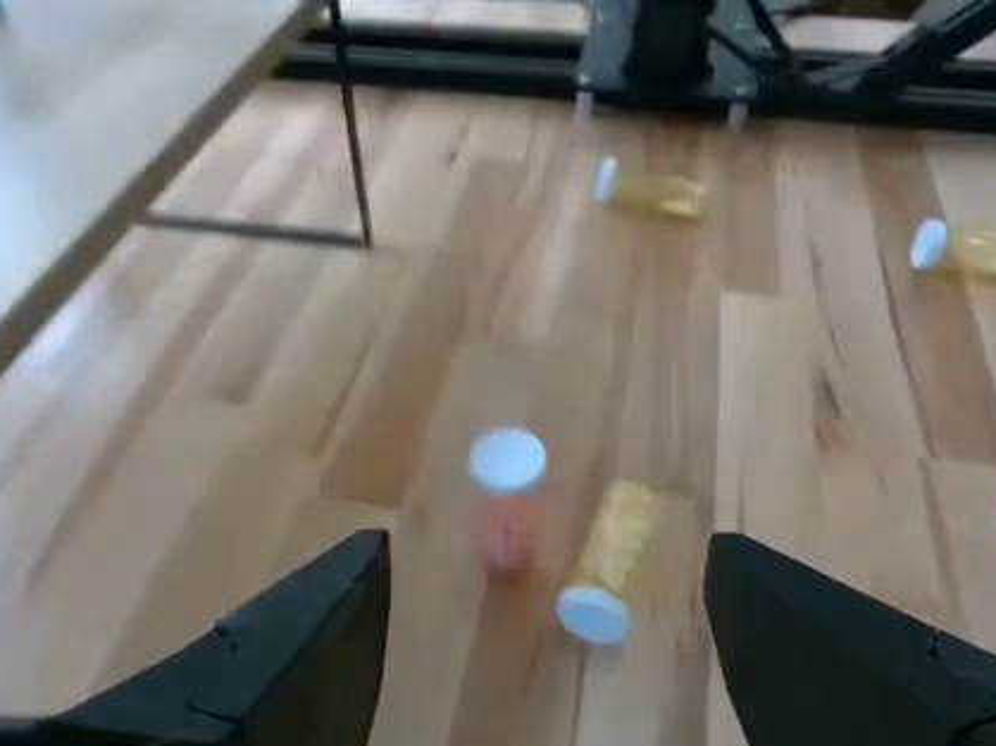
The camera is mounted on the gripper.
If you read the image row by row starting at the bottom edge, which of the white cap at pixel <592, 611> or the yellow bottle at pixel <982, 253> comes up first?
the white cap
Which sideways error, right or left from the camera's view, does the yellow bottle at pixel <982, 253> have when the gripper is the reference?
right
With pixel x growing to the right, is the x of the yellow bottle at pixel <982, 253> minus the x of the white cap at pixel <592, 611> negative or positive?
positive
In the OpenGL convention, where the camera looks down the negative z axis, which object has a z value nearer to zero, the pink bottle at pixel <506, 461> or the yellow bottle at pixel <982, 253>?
the pink bottle
